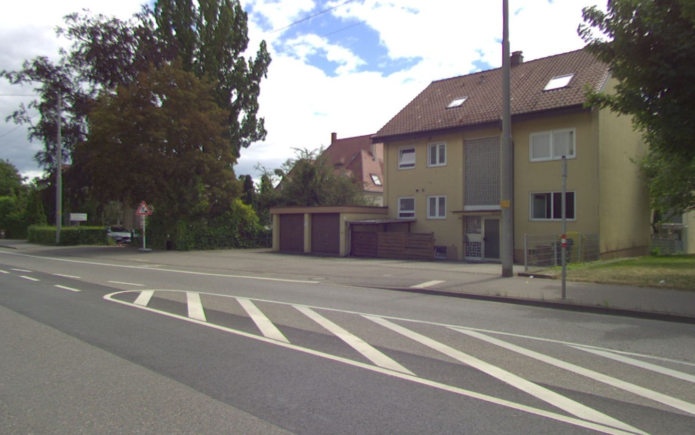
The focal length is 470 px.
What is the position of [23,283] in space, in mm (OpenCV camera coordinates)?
(-9449, 1870, 13929)

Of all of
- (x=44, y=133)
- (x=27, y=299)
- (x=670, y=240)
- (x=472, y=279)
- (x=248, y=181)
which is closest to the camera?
(x=27, y=299)

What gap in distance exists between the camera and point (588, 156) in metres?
19.8

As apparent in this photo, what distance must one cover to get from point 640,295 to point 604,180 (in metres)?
11.0

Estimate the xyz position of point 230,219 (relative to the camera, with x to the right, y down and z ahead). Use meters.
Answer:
(-7.37, 0.11, 29.66)

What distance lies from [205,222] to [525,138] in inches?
754

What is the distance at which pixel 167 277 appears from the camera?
666 inches

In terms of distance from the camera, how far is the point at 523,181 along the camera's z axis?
21.8 meters

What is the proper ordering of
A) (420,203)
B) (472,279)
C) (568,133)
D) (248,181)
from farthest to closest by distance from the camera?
(248,181), (420,203), (568,133), (472,279)

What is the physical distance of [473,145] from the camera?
23.1 meters

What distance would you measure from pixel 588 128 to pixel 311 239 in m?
14.7

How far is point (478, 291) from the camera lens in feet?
38.4

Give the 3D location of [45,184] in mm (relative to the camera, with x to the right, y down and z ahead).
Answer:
(-25746, -2760, 40471)

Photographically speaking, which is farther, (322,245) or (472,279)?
(322,245)

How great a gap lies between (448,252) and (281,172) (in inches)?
625

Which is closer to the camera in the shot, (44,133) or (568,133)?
(568,133)

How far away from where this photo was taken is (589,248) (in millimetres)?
18189

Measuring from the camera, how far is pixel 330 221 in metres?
25.2

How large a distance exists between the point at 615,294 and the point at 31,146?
47962mm

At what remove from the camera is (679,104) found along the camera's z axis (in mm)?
11605

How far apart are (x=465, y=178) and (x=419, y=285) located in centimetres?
1176

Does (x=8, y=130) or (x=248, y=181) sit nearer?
(x=8, y=130)

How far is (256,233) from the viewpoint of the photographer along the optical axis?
3096 centimetres
